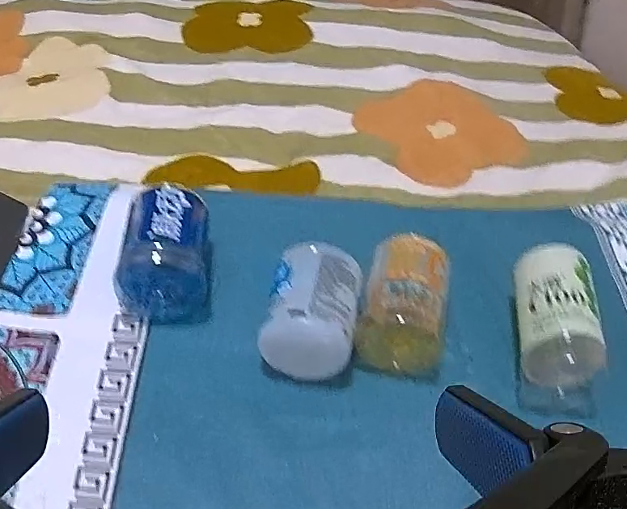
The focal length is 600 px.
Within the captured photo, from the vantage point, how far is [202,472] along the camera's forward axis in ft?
1.142

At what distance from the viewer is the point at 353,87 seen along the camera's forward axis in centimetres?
102.8

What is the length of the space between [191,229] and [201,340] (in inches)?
3.13

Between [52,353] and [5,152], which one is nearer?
[52,353]

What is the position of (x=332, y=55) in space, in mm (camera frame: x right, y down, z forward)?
(41, -371, 1085)

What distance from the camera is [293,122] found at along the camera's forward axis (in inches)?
37.24

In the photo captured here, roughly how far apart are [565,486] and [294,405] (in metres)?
0.320

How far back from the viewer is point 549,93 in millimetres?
1075

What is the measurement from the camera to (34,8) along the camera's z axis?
1.155m

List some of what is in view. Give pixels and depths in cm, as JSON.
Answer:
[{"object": "teal cloth", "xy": [295, 472], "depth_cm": 35.4}, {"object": "flowered bedspread", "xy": [174, 83], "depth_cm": 100.4}]

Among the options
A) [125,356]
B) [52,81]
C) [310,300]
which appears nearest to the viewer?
[310,300]

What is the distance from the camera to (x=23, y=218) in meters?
0.772

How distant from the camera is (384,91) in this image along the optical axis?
1.027m

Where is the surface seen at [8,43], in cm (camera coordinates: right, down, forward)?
(-62.3, -44.4, 108.1)

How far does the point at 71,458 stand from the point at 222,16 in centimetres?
102.9

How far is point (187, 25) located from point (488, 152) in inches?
25.32

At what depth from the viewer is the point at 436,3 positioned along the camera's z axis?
132.0 centimetres

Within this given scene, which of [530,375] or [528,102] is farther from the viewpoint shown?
[528,102]
